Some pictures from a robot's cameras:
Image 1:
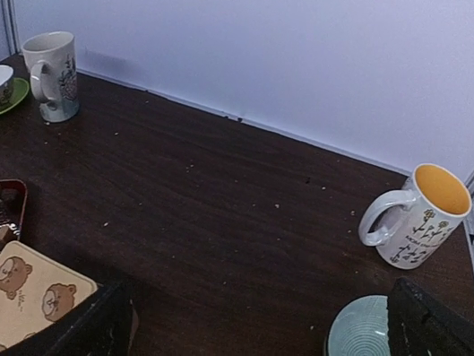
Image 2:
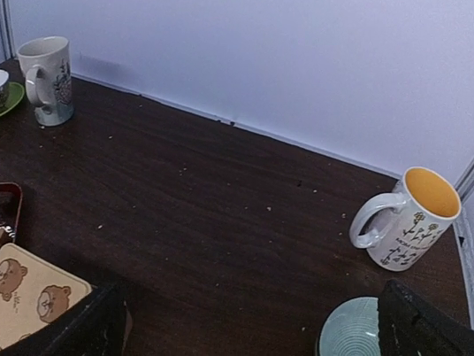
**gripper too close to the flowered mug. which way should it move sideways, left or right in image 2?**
left

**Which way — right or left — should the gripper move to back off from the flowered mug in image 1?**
left

